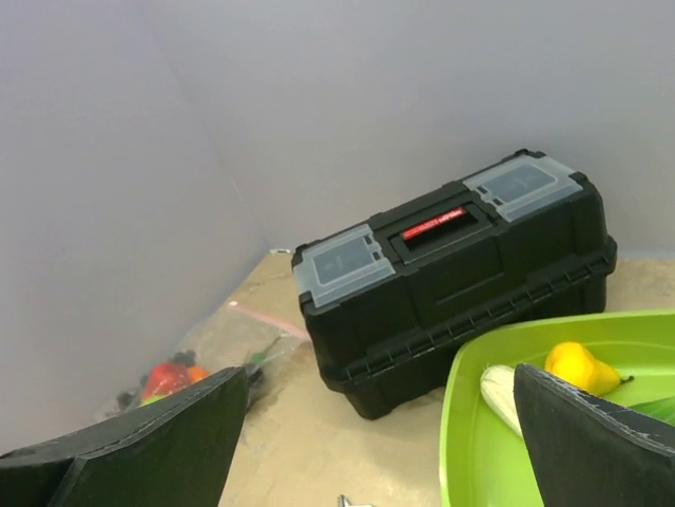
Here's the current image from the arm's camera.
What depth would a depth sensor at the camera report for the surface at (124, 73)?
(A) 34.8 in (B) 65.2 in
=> (A) 34.8 in
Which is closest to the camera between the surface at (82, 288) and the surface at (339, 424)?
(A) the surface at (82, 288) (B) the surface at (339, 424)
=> (B) the surface at (339, 424)
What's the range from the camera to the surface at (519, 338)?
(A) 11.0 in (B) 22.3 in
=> (B) 22.3 in
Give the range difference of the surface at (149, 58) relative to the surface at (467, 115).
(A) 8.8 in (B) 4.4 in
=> (A) 8.8 in
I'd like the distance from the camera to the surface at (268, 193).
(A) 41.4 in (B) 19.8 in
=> (A) 41.4 in
